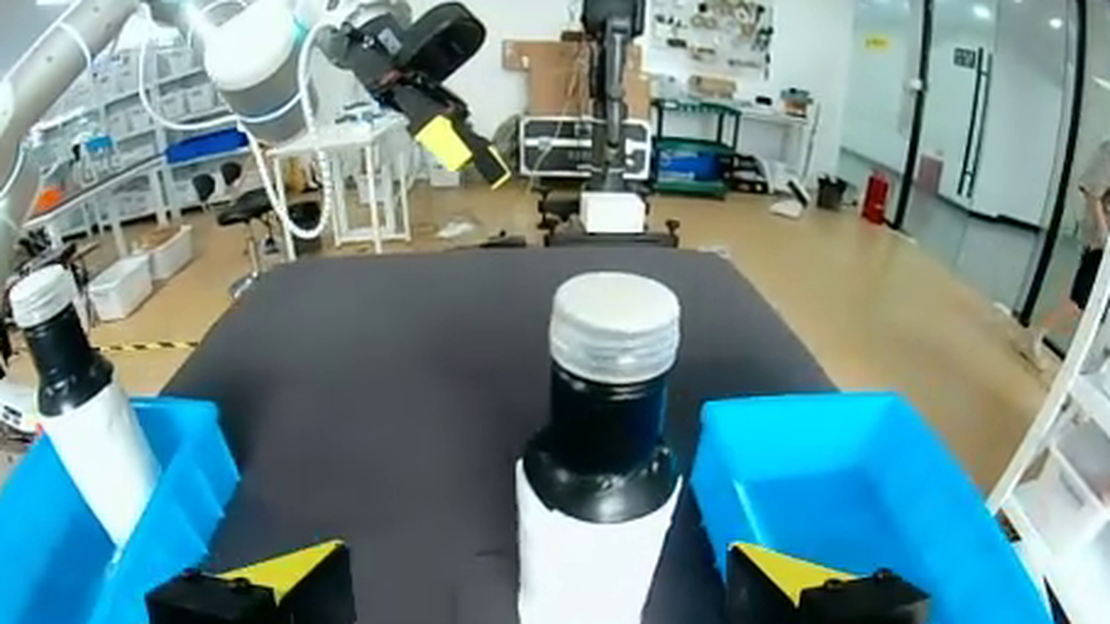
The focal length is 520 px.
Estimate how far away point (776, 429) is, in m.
0.329
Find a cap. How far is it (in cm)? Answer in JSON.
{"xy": [614, 319], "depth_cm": 14.9}
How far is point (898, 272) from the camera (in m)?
2.796
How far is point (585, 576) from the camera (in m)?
0.191
